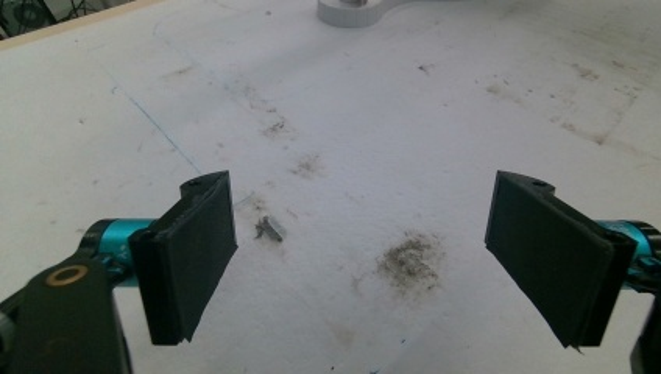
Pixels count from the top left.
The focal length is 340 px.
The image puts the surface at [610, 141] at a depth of 20.2 cm.
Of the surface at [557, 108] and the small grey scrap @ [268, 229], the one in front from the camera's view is the small grey scrap @ [268, 229].
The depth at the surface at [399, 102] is 22.7 cm.
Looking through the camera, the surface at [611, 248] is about 6.4 cm away.
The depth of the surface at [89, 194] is 17.8 cm.
